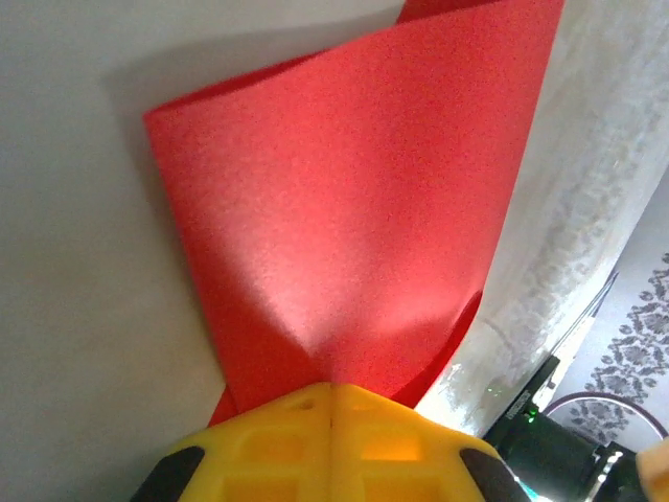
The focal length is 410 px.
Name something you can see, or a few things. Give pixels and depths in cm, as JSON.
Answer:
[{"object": "red paper", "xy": [345, 209], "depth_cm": 6.9}]

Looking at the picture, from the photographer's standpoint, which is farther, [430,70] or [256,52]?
[430,70]

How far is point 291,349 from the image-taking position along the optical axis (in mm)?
76

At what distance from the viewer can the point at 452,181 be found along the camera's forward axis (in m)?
0.091

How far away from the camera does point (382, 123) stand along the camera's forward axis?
0.066 m

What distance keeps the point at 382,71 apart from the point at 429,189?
31 mm

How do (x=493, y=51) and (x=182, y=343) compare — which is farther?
(x=493, y=51)

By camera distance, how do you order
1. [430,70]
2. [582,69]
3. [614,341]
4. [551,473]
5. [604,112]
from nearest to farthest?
[430,70]
[582,69]
[604,112]
[551,473]
[614,341]

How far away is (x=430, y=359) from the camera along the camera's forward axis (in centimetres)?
13.3

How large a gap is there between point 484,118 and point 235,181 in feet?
0.206

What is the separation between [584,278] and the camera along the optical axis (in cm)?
34.1

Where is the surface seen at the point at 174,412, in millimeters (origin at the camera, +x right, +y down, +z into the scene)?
(-24, 24, 63)

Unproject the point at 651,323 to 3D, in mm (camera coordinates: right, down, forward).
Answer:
(436, 93, 547)

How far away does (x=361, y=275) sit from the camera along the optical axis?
81mm

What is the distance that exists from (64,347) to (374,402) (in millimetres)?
55

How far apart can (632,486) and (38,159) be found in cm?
40.5

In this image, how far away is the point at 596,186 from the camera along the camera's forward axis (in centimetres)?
21.3

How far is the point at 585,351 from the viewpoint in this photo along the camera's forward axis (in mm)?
620
